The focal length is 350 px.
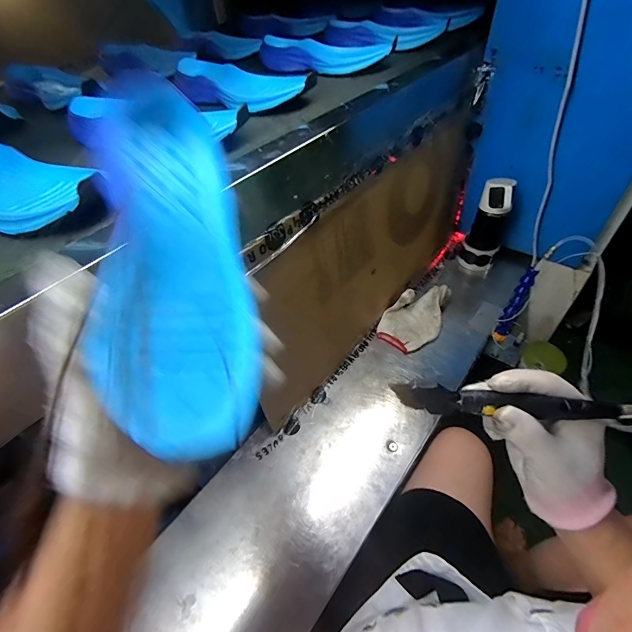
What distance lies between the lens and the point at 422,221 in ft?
2.382

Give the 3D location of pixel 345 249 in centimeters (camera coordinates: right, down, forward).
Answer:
(4.5, -10.1, 53.6)

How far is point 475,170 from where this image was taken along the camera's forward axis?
2.560 ft

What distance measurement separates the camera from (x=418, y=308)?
0.743m

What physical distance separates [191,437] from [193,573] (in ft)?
1.312

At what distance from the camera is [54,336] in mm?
183

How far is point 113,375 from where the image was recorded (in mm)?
181

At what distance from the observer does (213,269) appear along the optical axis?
9.39 inches

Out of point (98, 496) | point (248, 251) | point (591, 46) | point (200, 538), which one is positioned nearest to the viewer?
point (98, 496)

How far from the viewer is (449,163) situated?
28.12 inches

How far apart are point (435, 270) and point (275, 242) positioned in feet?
1.760

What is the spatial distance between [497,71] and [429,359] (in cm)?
54.4

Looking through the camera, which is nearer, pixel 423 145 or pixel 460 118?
pixel 423 145

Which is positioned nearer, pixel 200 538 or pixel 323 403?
pixel 200 538

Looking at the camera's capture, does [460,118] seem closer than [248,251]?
No

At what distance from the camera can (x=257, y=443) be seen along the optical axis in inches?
22.87

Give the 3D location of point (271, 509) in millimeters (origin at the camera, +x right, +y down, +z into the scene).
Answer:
(-64, 280, 513)

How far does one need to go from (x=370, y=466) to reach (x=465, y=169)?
650mm

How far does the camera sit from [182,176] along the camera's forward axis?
0.248 metres

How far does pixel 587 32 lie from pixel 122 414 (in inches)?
32.12

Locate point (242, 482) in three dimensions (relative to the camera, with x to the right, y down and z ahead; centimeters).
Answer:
(-11.1, 25.4, 54.0)

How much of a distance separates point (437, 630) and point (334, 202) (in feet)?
1.433

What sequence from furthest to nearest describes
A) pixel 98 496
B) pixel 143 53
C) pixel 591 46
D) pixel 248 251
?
pixel 143 53
pixel 591 46
pixel 248 251
pixel 98 496
